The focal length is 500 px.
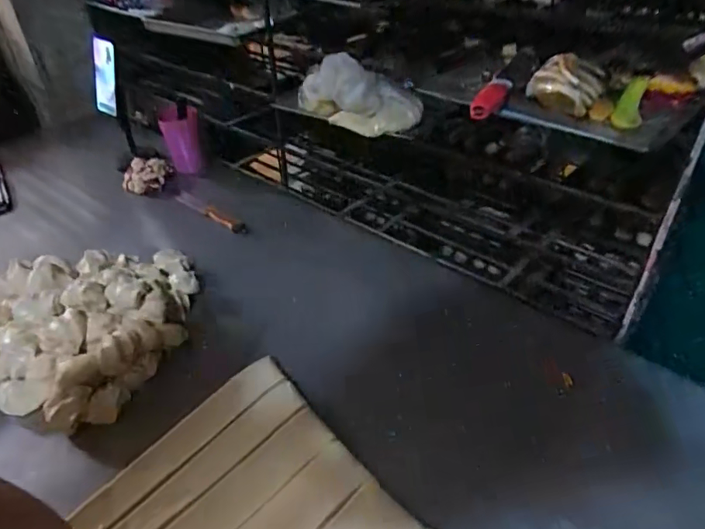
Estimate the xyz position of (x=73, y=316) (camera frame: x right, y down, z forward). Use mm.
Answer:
(-395, 73, 707)

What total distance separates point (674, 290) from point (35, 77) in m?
1.612

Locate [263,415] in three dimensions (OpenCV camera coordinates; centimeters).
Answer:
(-11.2, 19.0, 62.8)

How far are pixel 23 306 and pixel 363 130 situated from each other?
1.947 feet

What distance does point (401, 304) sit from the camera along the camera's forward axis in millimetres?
1010

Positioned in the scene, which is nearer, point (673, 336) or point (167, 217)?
point (673, 336)

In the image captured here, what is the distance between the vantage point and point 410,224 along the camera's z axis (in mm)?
1158

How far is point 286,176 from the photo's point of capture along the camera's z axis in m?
1.539

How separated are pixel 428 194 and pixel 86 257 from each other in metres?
0.650

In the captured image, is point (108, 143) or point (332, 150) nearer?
point (332, 150)

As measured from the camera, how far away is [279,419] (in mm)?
626

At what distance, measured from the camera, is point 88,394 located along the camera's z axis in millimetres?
651

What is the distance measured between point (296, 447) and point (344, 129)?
541 millimetres

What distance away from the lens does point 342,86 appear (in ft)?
2.641

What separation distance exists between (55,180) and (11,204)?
10.6 centimetres

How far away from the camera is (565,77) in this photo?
58.5 cm

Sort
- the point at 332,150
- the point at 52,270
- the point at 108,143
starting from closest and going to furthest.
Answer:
the point at 52,270
the point at 332,150
the point at 108,143

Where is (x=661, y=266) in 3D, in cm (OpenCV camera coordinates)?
(40.9, 0.3, 65.7)

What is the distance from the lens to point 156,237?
1040 millimetres

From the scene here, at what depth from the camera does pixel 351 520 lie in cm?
53.1

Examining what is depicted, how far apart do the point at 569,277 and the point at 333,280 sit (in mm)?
496

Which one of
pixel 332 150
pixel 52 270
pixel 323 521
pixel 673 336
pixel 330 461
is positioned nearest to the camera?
pixel 323 521

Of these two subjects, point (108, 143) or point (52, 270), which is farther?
point (108, 143)
